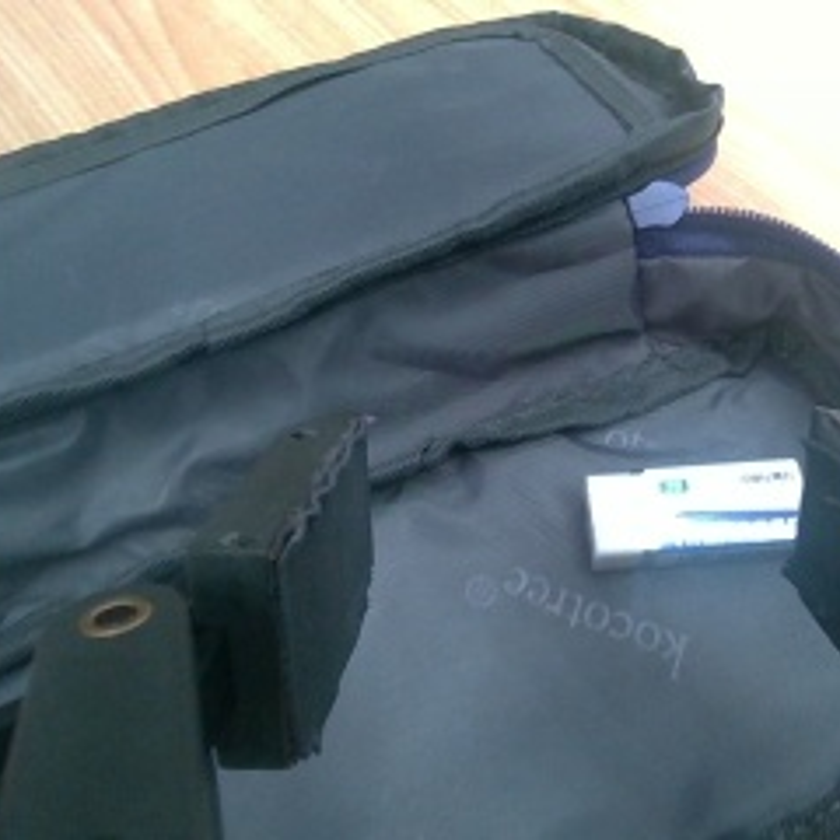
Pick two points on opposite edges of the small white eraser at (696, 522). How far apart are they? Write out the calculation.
Real size ≈ 1.8 cm
Opposite edges: (692, 468), (700, 559)
Apparent size = √((700 − 692)² + (559 − 468)²) = 91 px
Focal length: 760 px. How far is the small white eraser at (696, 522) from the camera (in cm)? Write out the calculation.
Distance = focal length × real size / apparent size = 760 × 1.8 / 91 = 15.0 cm
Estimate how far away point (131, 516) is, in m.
0.151
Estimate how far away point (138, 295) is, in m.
0.154
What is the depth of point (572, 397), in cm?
17.1
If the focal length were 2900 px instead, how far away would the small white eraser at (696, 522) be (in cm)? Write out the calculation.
Distance = focal length × real size / apparent size = 2900 × 1.8 / 91 = 57.4 cm
